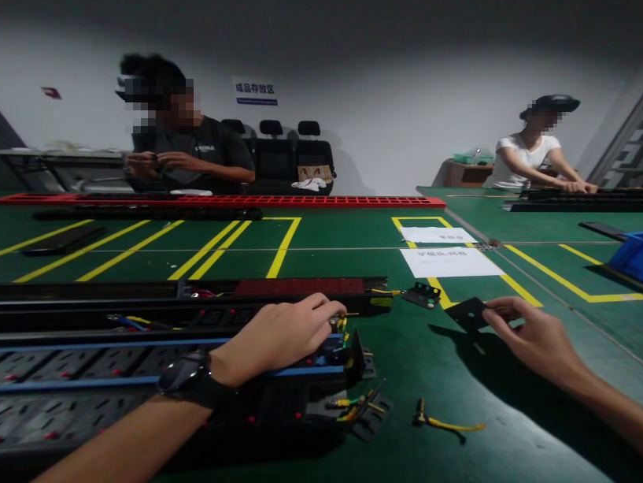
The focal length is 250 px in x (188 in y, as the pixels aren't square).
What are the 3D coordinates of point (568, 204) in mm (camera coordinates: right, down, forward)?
(1064, -211, 897)

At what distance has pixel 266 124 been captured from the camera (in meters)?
2.648

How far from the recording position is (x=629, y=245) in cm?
45.6

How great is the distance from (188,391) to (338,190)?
9.324 ft

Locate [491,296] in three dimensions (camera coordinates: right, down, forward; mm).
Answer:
(334, 144, 438)

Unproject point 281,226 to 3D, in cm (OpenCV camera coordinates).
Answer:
(-12.3, -6.6, 81.9)

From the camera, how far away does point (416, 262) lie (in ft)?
1.868

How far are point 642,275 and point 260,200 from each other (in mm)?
1164

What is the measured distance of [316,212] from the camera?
3.001 ft

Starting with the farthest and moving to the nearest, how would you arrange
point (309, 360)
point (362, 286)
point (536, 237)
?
point (536, 237) > point (362, 286) > point (309, 360)

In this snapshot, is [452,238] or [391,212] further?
[391,212]

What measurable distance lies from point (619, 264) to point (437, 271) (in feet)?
1.488

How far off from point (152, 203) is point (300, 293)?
870 millimetres

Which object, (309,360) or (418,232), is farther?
(418,232)

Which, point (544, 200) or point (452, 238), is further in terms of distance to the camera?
point (544, 200)

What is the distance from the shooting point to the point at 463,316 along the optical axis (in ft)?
1.170

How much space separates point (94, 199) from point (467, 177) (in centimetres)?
293.3

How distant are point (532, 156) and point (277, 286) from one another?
1800mm

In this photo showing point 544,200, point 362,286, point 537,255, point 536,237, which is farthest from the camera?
point 544,200

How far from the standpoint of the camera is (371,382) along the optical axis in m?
0.312

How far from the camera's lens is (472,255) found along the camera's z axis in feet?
1.927

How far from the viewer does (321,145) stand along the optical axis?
2593mm

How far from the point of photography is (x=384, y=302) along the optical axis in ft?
1.324
